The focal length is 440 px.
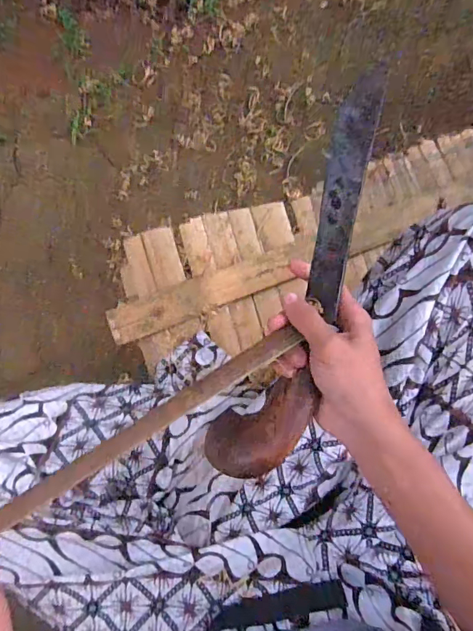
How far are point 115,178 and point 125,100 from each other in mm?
217

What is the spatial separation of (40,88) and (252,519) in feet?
3.929

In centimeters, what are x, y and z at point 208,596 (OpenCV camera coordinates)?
(-2.7, 27.0, 41.8)

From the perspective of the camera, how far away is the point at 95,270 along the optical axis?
1109 millimetres

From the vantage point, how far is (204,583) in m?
0.426

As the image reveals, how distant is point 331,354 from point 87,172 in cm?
100.0

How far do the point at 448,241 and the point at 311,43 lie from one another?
961 millimetres

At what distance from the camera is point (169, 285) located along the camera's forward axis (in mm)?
551

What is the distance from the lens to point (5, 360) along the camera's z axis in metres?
1.062

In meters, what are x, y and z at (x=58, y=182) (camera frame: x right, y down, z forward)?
(-0.450, -0.336, 1.104)

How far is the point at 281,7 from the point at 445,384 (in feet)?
3.798

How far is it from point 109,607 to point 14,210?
96.6 cm

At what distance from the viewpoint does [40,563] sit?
0.422 m

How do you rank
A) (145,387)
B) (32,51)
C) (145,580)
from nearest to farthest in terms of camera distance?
(145,580), (145,387), (32,51)

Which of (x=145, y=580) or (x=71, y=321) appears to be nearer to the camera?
(x=145, y=580)

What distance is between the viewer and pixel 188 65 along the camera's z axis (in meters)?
1.131

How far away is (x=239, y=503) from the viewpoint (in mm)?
442

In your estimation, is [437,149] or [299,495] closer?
[299,495]

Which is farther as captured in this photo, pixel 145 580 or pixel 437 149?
pixel 437 149

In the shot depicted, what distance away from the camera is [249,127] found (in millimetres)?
1104

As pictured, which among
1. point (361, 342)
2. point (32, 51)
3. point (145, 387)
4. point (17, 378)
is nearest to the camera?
point (361, 342)

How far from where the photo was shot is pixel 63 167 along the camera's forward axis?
111.2 cm

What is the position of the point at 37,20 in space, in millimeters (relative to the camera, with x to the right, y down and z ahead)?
(-547, -811, 1196)
